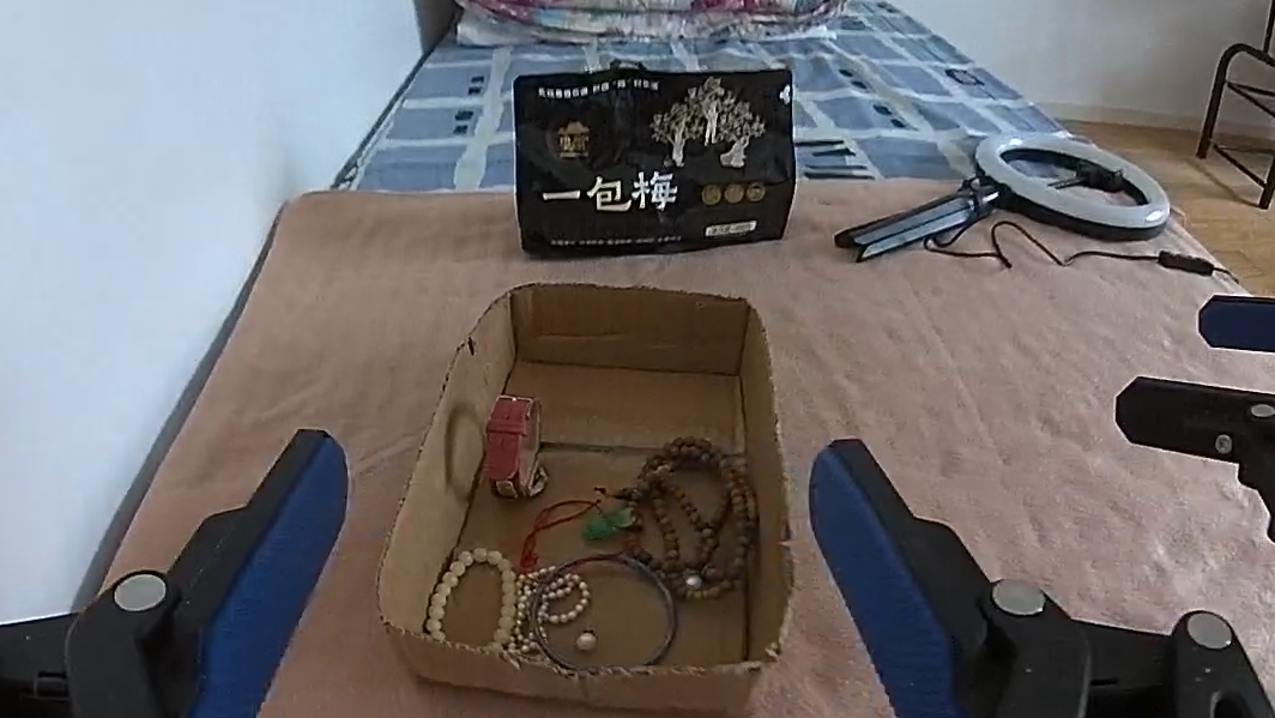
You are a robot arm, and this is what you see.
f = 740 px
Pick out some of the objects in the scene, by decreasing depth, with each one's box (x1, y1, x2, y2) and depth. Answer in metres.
- white ring light: [975, 134, 1171, 239], 0.734 m
- black snack bag: [513, 66, 794, 255], 0.590 m
- cardboard box: [377, 285, 793, 716], 0.483 m
- brown bead bracelet: [615, 438, 759, 601], 0.358 m

